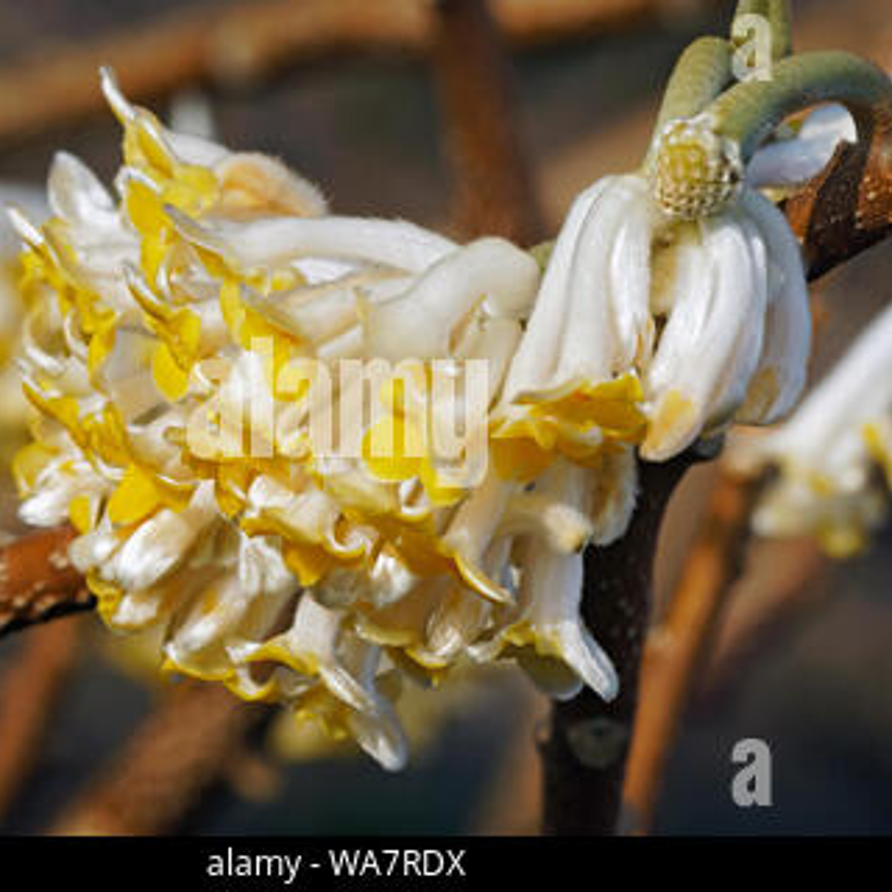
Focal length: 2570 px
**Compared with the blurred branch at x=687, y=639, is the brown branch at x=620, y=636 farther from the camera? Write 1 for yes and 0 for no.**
0

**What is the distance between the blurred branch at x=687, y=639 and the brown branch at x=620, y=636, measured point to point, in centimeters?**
~4.9 centimeters

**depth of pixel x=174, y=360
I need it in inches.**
~4.8 inches

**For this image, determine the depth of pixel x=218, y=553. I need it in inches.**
~4.9 inches

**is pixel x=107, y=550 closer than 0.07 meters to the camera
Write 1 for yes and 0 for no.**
0

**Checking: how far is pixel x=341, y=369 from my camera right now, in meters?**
~0.119 meters

